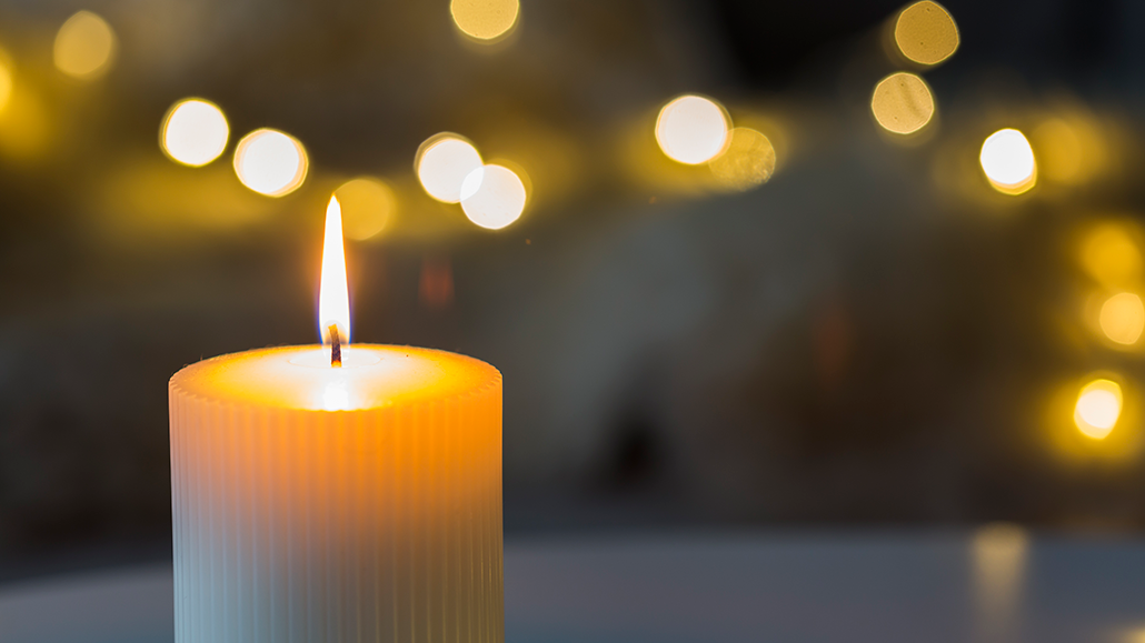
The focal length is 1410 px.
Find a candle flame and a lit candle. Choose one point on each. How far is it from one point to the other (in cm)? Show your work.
Candle flame: pixel (334, 279), depth: about 31.6 cm
Lit candle: pixel (338, 489), depth: about 28.1 cm
Difference in the image plane: about 4.3 cm
Depth difference = 31.6 - 28.1 = 3.5 cm
Distance = sqrt(difference in the image plane^2 + depth difference^2) = sqrt(4.3^2 + 3.5^2) = 5.5 cm
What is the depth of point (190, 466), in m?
0.293
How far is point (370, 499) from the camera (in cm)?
28.3
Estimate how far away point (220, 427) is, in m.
0.285
